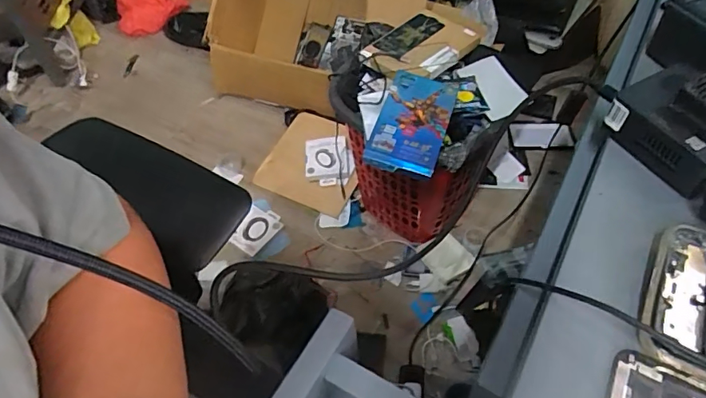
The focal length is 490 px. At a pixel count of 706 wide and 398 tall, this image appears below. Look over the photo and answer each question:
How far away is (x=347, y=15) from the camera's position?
1.42m

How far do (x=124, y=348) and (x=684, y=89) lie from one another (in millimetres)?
370

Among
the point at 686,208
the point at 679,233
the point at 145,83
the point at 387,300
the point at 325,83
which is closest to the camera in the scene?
the point at 679,233

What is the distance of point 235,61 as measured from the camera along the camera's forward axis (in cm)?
135.2

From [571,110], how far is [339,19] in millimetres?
888

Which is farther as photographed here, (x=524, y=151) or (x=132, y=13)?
(x=132, y=13)

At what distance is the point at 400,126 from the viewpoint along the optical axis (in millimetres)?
803

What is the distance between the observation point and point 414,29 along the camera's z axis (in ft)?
3.19

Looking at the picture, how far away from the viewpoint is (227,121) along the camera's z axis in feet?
4.60

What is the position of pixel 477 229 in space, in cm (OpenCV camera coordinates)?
(27.8, 6.8, 106.6)

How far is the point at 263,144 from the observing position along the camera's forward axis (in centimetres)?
133.4

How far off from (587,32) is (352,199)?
0.84 m

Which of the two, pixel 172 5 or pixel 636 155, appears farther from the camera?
pixel 172 5

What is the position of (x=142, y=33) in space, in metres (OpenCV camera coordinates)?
(-0.684, -0.540, 1.624)

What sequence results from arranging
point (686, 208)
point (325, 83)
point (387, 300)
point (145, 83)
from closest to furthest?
point (686, 208)
point (387, 300)
point (325, 83)
point (145, 83)

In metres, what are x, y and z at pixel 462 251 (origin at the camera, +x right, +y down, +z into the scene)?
(0.244, 0.116, 1.077)

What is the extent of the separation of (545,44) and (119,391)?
1307 mm

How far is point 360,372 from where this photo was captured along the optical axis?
0.970 ft

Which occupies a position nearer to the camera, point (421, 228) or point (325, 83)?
point (421, 228)

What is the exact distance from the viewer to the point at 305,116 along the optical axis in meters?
1.33

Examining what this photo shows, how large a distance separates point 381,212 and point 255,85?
1.770ft

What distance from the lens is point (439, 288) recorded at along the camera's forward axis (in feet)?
3.41

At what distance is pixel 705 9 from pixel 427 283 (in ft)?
2.58
